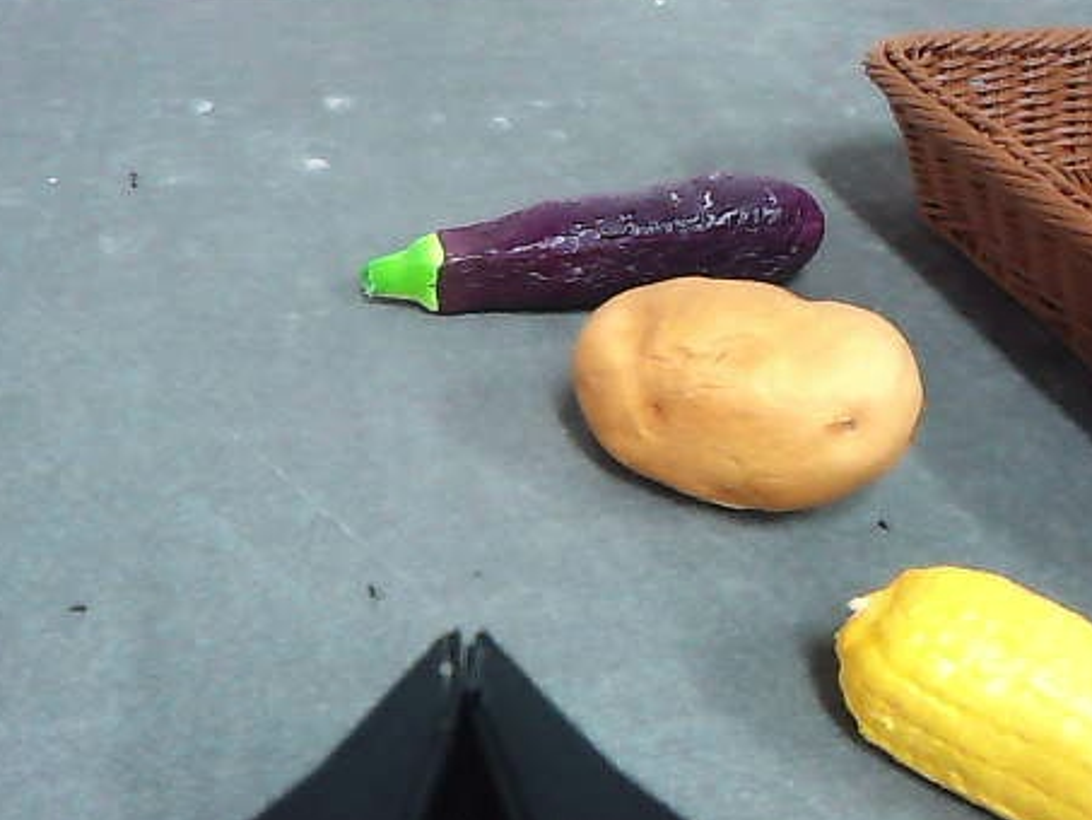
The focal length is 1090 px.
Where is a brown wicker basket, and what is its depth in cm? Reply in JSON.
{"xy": [1020, 167], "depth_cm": 36.3}
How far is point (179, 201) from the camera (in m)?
0.451
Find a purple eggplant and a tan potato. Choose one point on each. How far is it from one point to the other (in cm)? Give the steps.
Purple eggplant: pixel (555, 254), depth ~ 38.2 cm
Tan potato: pixel (753, 396), depth ~ 27.9 cm
Gap in the image plane ~ 6.9 cm
Depth gap = 38.2 - 27.9 = 10.3 cm
Distance = sqrt(gap in the image plane**2 + depth gap**2) = sqrt(6.9**2 + 10.3**2) = 12.4 cm
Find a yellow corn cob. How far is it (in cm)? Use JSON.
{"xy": [1028, 710], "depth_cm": 22.1}
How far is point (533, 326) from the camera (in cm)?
39.1
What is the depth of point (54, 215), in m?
0.436
